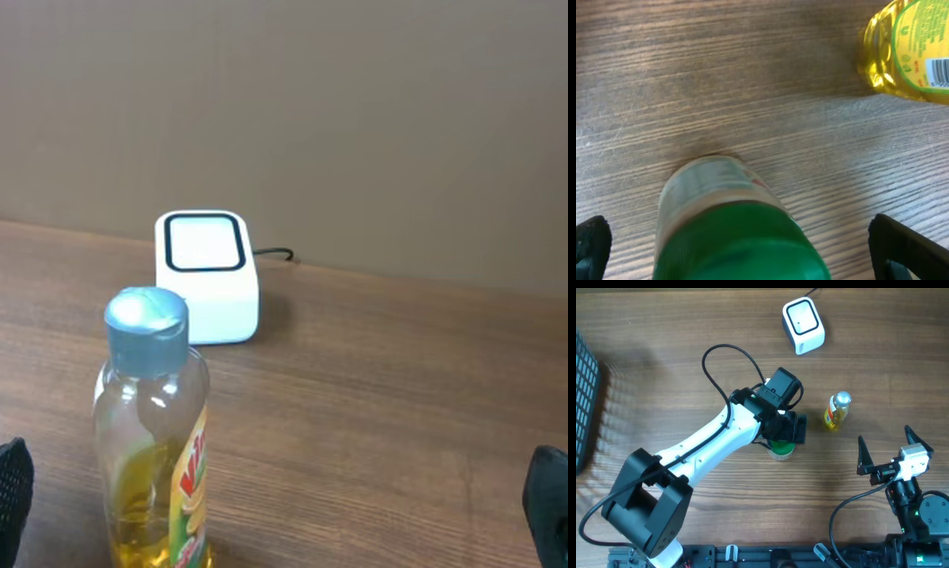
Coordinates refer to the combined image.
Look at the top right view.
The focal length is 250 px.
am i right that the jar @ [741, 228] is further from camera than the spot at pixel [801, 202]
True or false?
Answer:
False
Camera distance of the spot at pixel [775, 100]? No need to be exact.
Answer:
16 cm
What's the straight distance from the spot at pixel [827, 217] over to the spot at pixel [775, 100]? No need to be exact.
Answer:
10 cm
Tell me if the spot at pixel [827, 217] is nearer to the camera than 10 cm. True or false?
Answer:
False
